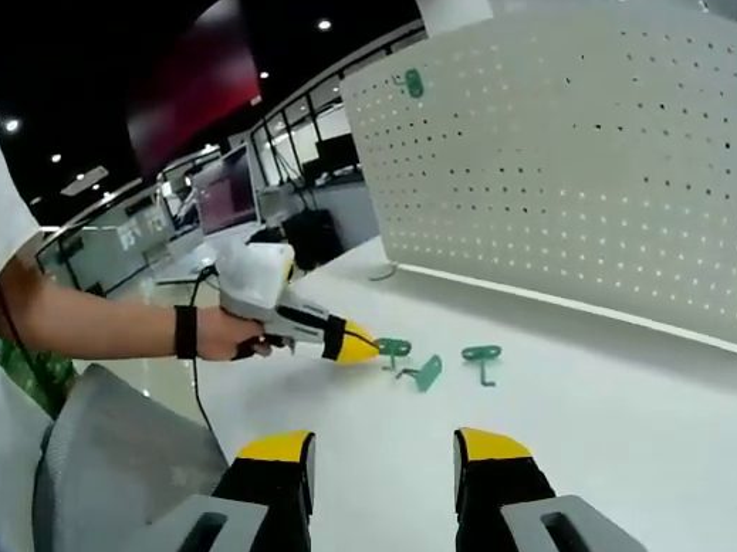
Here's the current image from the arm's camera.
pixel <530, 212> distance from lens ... 0.327 metres
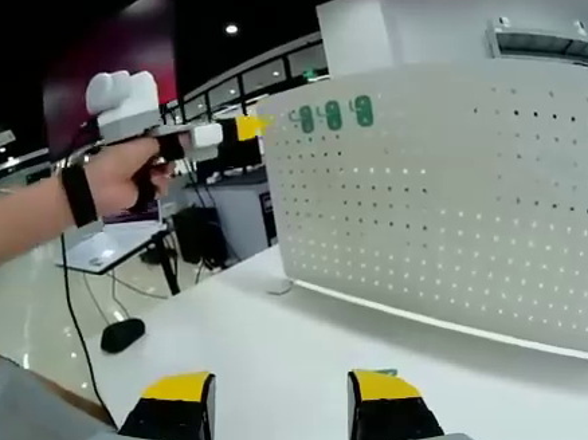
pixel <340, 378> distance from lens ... 0.314 metres
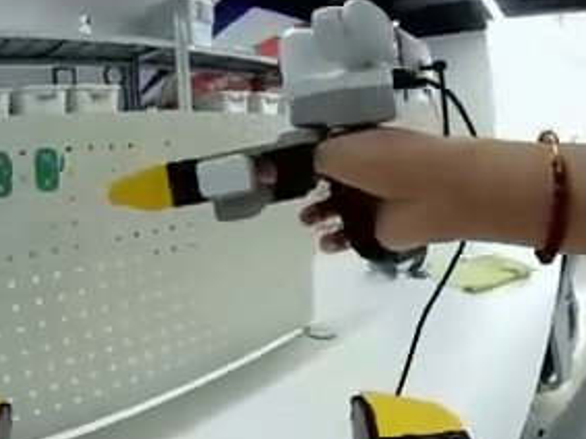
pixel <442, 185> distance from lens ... 0.225 metres
